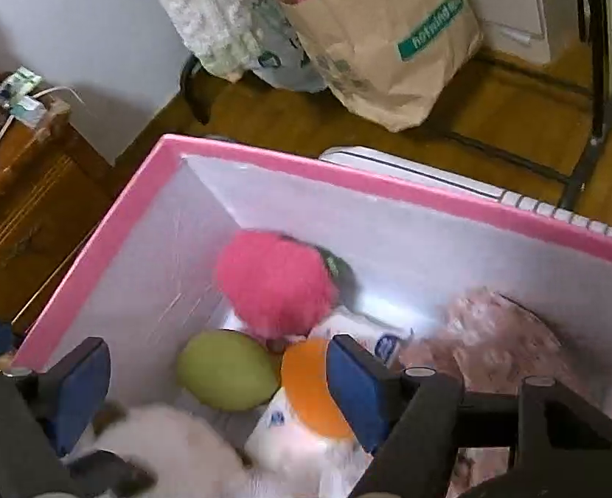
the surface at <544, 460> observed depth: 70 millimeters
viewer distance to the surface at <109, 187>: 941 millimeters
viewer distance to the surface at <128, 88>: 1254 millimeters
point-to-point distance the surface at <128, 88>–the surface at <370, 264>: 1185 millimeters
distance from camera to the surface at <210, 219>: 258 millimeters
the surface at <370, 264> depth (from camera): 235 millimeters
